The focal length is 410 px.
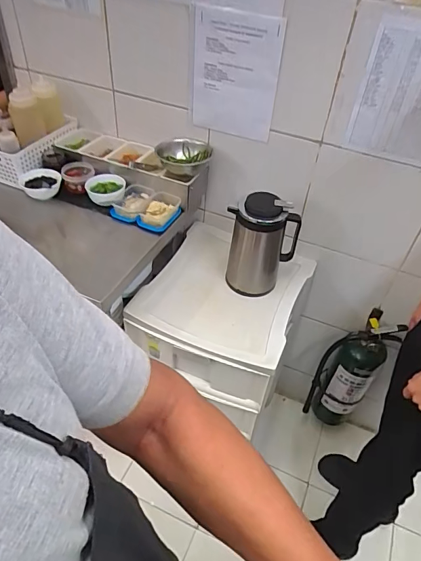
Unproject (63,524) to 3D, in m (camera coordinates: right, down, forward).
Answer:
(-0.081, 0.133, 0.223)

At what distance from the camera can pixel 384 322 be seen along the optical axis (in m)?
1.249

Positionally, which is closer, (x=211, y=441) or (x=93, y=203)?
(x=211, y=441)

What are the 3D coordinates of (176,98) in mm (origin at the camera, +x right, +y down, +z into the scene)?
(-91, -487, 1105)

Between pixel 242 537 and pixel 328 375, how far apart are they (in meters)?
1.111

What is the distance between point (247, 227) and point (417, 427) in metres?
0.599

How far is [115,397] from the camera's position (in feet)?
1.042

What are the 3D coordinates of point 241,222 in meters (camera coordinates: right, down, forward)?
(0.076, -0.141, 0.999)

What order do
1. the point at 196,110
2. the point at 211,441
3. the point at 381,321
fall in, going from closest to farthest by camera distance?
the point at 211,441 → the point at 196,110 → the point at 381,321

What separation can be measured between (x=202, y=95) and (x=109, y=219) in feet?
1.351

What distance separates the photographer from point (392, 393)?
0.952 metres

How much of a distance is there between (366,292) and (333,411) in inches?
18.46

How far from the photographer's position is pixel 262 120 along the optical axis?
1044mm

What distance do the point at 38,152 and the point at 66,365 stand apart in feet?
3.471

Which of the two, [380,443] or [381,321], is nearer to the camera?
[380,443]

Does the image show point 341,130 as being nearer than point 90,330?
No

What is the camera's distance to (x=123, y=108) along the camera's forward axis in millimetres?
1199

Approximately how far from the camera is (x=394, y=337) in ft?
4.012

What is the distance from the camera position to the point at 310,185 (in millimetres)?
1079

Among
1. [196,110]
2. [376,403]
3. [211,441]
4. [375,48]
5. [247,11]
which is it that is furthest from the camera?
[376,403]

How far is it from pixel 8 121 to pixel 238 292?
79.0cm

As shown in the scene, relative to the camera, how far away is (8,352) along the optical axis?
0.231 meters

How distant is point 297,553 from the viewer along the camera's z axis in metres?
0.310
